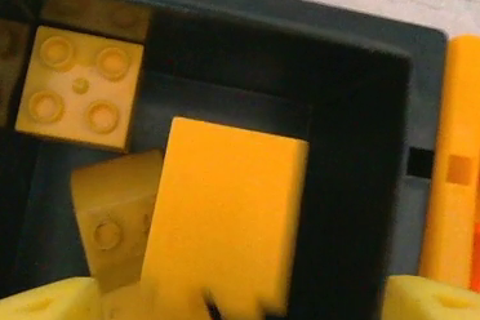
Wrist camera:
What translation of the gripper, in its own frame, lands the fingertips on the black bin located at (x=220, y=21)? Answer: 5 mm left, 38 mm up and 52 mm forward
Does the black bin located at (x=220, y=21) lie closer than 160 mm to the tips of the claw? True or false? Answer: true
